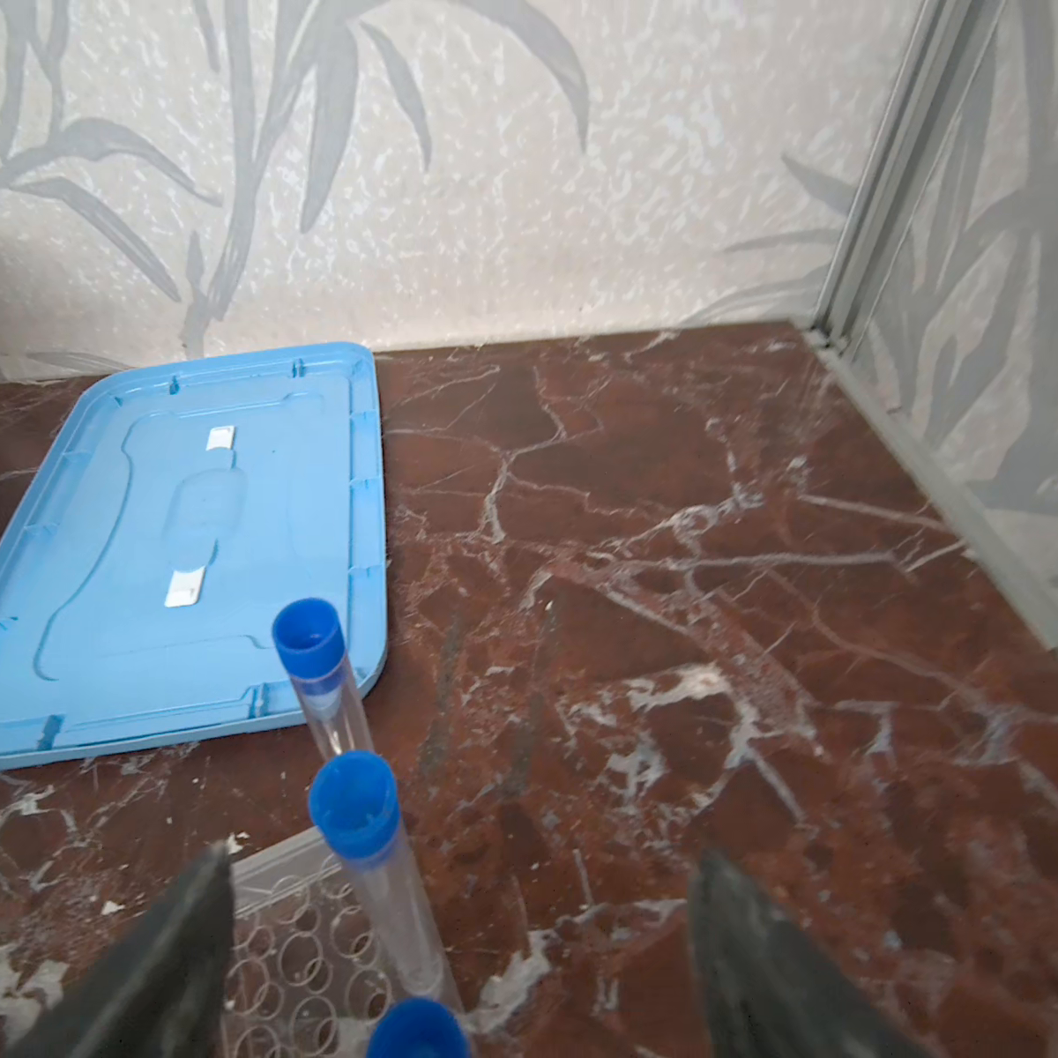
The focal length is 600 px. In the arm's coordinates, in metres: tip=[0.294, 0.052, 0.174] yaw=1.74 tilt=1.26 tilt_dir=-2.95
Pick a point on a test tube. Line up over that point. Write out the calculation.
Test tube: at (308, 622)
Going straight down, the gripper lands at: (492, 1044)
Offset right in the picture: about -0.034 m
Offset up in the picture: about 0.056 m
Picture right, in the arm's axes = (cos(yaw), sin(yaw)) = (cos(1.74), sin(1.74)) = (-0.168, 0.986)
Picture up, in the arm's axes = (-sin(yaw), cos(yaw)) = (-0.986, -0.168)
Move = offset right * picture right + offset up * picture up = -0.034 * (-0.168, 0.986) + 0.056 * (-0.986, -0.168) = (-0.050, -0.043) m
Target = tip + move = (0.294, 0.052) + (-0.050, -0.043) = (0.244, 0.009) m
Distance to move = sqrt((-0.050)^2 + (-0.043)^2) = 0.066 m
Lined up before the move (within 0.02 m)? 0.066 >= 0.02, so no
